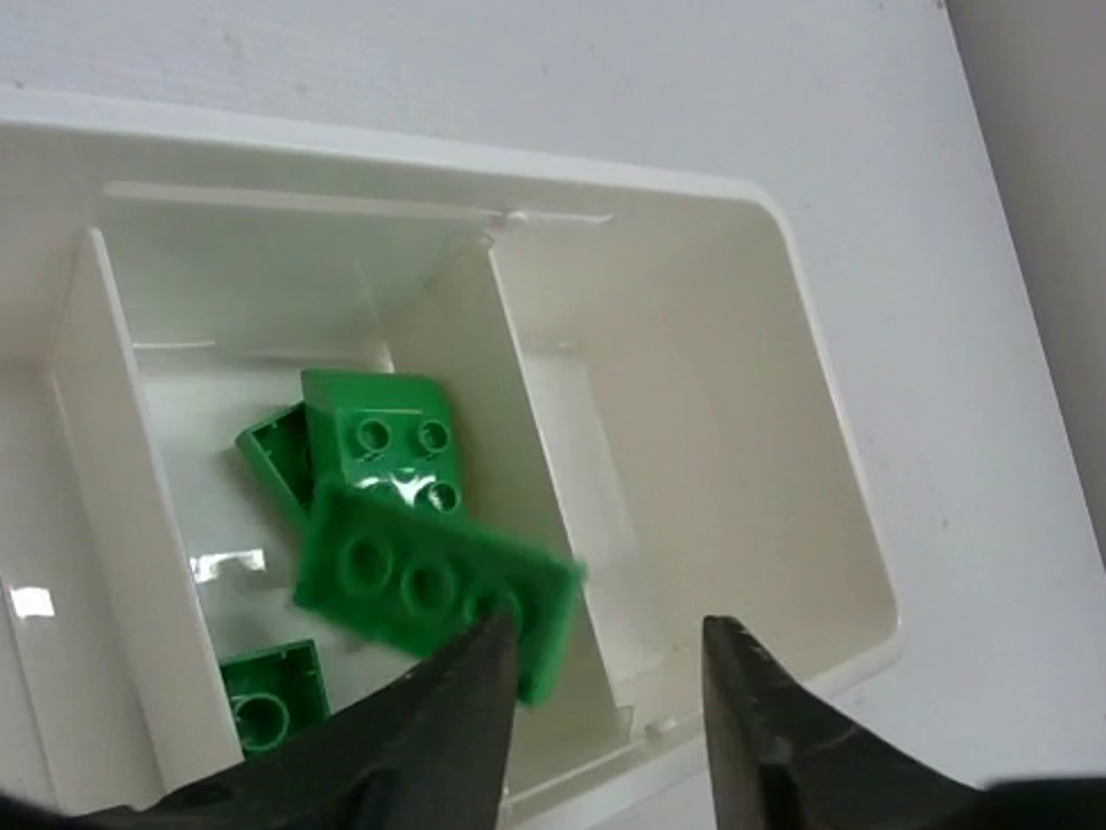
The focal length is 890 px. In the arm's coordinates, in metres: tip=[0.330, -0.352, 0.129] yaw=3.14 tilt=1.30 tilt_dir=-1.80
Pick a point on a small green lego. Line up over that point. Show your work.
Small green lego: at (274, 444)
Where the gripper would land: (536, 658)
Gap right in the picture ~ -0.034 m
Gap up in the picture ~ 0.065 m
Picture right, in the arm's axes = (cos(yaw), sin(yaw)) = (cos(3.14), sin(3.14)) = (-1.000, 0.002)
Picture up, in the arm's axes = (-sin(yaw), cos(yaw)) = (-0.002, -1.000)
Move = gap right * picture right + gap up * picture up = -0.034 * (-1.000, 0.002) + 0.065 * (-0.002, -1.000) = (0.034, -0.065) m
Target = tip + move = (0.330, -0.352) + (0.034, -0.065) = (0.364, -0.417) m
Length of the move = sqrt(0.034**2 + (-0.065)**2) = 0.073 m
Lined up already (within 0.02 m)? 0.073 >= 0.02, so no
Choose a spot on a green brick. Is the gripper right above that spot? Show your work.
Green brick: at (381, 428)
Where the gripper would land: (536, 658)
Gap right in the picture ~ -0.015 m
Gap up in the picture ~ 0.066 m
Picture right, in the arm's axes = (cos(yaw), sin(yaw)) = (cos(3.14), sin(3.14)) = (-1.000, 0.002)
Picture up, in the arm's axes = (-sin(yaw), cos(yaw)) = (-0.002, -1.000)
Move = gap right * picture right + gap up * picture up = -0.015 * (-1.000, 0.002) + 0.066 * (-0.002, -1.000) = (0.015, -0.066) m
Target = tip + move = (0.330, -0.352) + (0.015, -0.066) = (0.345, -0.418) m
Length of the move = sqrt(0.015**2 + (-0.066)**2) = 0.068 m
Lined up (within 0.02 m)? 0.068 >= 0.02, so no
